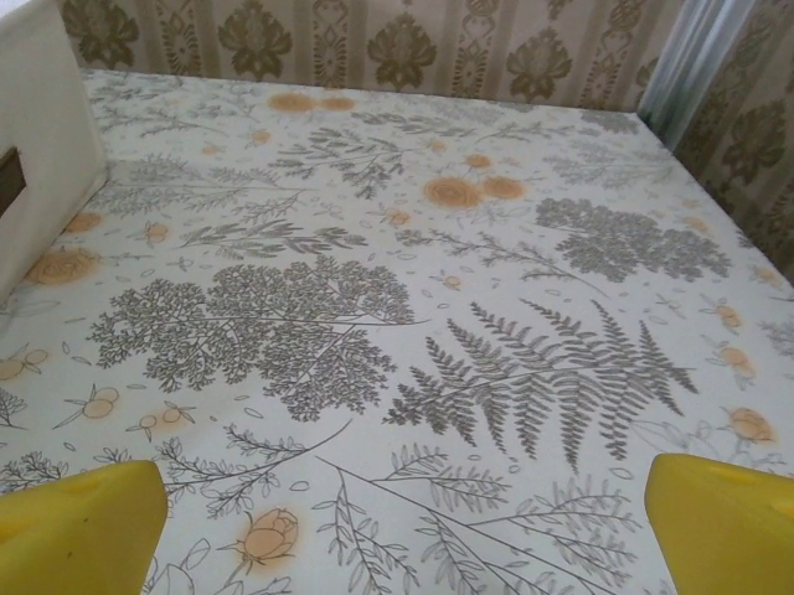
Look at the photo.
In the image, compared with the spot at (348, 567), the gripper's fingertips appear higher.
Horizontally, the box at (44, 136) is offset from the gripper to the left.
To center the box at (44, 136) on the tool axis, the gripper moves 17.8 cm to the left and 4.3 cm up.
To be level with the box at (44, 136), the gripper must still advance 18.3 cm.
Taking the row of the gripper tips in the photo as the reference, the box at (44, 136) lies above it.
